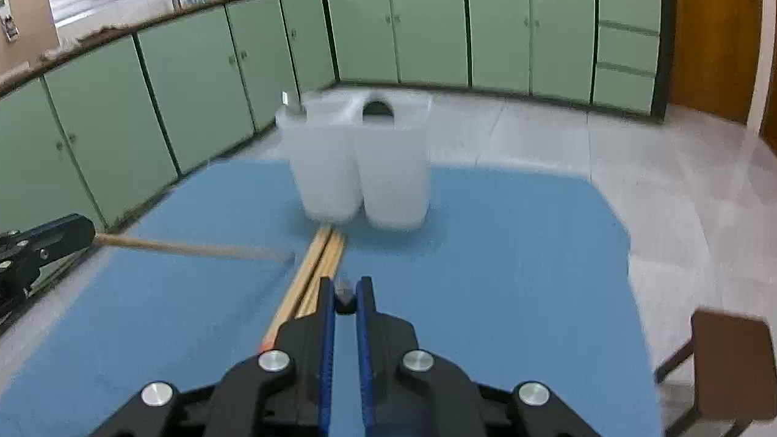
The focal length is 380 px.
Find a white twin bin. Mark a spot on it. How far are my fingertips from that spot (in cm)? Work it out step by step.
Where the fingertips would meet: pixel (347, 301), depth ≈ 12.9 cm
White twin bin: pixel (348, 158), depth ≈ 36.7 cm
Ahead = object depth - fingertip depth = 36.7 - 12.9 = 23.8 cm
Right of the fingertips ≈ 0.2 cm
Down from the fingertips ≈ -7.6 cm
Straight-line distance = √(ahead² + right² + down²) = √(23.8² + 0.2² + (-7.6)²) = 25.0 cm
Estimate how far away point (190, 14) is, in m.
1.40
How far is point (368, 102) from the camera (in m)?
0.37
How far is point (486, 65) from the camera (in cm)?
189.9
